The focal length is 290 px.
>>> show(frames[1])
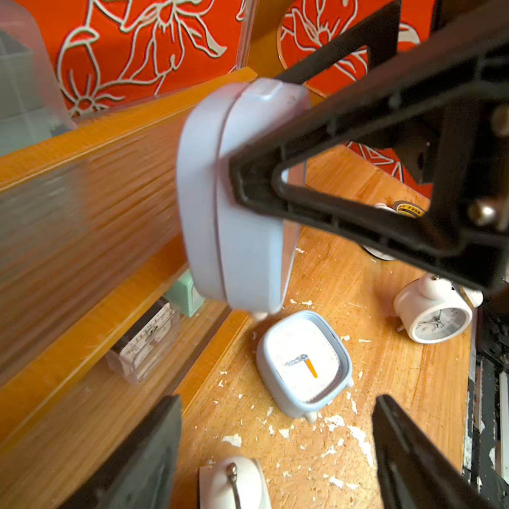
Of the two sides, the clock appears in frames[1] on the right.
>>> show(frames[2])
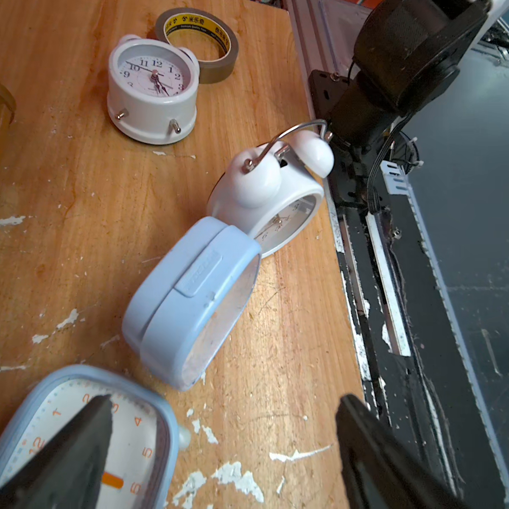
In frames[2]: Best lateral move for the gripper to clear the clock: right.
